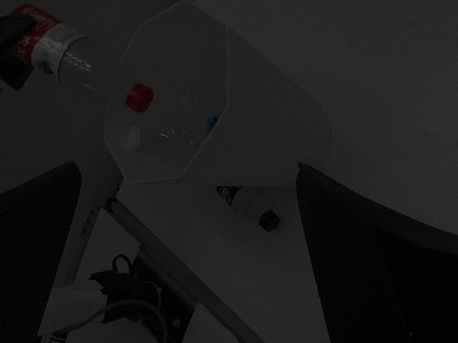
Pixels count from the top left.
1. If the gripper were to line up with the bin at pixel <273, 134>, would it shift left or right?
Pretty sure it's right.
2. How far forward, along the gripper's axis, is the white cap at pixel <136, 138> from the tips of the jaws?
0.212 m or so.
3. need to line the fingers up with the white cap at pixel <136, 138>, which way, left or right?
Left, that's it.
